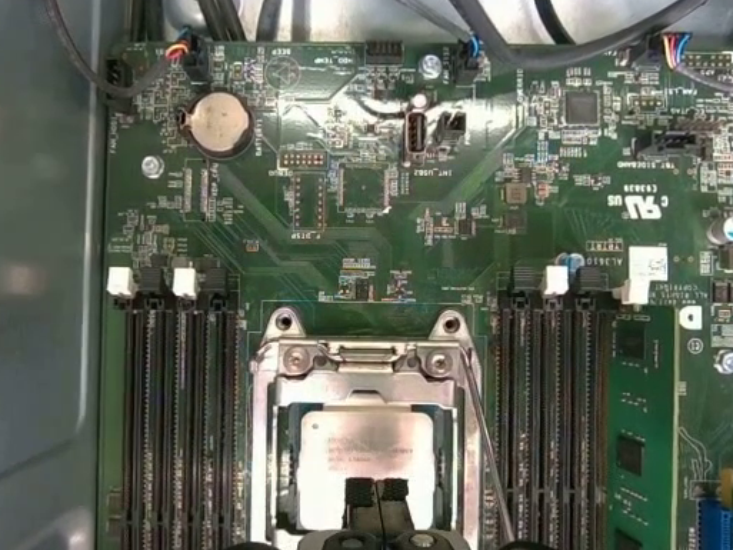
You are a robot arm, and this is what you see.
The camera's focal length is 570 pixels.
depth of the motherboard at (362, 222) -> approximately 7.6 inches
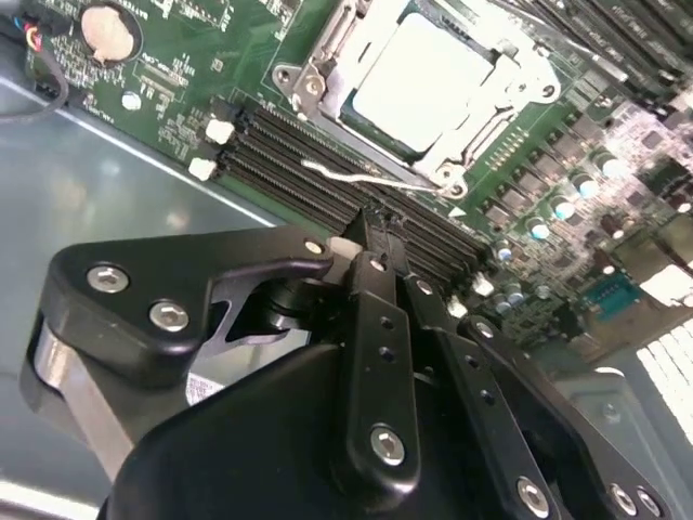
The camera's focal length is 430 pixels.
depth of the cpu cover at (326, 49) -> approximately 6.5 inches
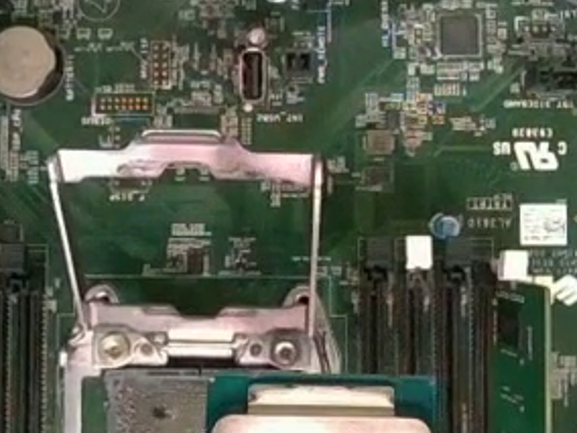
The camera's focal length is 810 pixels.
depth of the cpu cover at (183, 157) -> approximately 8.6 inches
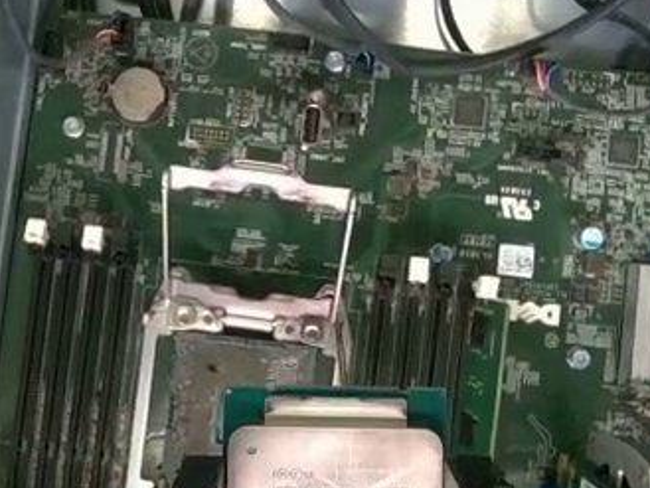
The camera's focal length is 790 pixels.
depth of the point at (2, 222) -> approximately 11.0 inches
